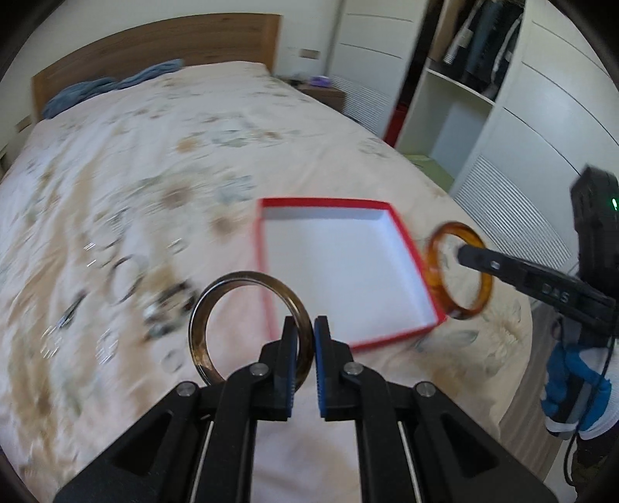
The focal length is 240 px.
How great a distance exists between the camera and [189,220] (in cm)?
31.2

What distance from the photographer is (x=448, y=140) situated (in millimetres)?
1433

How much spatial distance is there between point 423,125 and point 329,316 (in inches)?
66.19

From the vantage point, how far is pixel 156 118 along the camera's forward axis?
548 mm

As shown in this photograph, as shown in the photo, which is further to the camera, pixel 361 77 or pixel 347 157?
pixel 361 77

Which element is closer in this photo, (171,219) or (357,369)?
(357,369)

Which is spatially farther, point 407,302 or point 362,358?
point 407,302

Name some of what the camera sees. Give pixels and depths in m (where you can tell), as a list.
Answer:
- dark smoky-brown bangle [248,276]
- shallow red box [321,201]: 0.333 m

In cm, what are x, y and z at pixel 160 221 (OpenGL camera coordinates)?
(-21.6, 5.8, -30.1)

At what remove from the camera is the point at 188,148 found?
17.06 inches

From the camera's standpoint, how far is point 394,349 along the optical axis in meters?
0.24

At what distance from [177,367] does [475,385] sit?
35.9cm

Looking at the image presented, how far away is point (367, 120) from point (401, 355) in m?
1.68

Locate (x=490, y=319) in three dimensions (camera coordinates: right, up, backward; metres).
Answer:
(0.293, -0.093, -0.286)

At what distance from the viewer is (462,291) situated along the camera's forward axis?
12.22 inches

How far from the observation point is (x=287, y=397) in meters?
0.07

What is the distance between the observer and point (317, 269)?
30.2 centimetres

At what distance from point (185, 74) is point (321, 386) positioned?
1.42 meters
